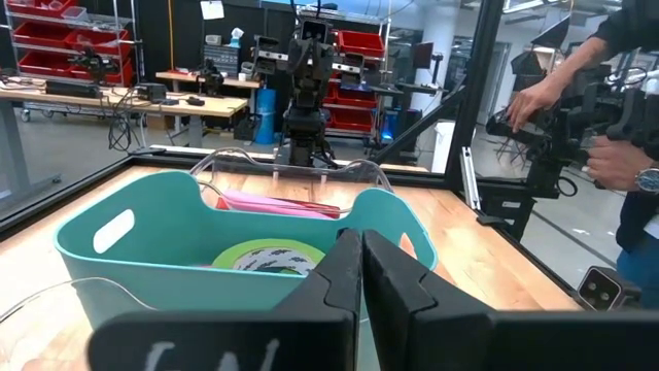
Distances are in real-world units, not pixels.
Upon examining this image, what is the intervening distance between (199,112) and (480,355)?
6.636 feet

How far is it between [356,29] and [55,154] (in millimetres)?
3694

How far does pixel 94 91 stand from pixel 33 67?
326.6 cm

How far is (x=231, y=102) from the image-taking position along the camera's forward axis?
7.433ft

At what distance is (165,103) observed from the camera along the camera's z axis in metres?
1.901

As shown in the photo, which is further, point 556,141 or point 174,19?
point 174,19

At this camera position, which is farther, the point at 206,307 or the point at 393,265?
the point at 206,307

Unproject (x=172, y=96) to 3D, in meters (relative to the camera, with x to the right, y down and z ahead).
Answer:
(-1.026, -0.593, 2.129)

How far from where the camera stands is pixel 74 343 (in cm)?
28.2

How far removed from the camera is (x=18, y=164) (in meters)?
2.206

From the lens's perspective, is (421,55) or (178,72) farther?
(178,72)

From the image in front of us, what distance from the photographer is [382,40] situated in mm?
4319

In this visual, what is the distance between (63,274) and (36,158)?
3.467 meters

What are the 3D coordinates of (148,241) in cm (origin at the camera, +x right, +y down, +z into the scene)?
(-18.5, 5.3, 33.5)

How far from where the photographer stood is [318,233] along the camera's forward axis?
0.387 m

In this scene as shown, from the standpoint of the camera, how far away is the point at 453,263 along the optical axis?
18.48 inches

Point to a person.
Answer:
[615, 162]

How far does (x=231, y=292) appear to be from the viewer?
209 mm
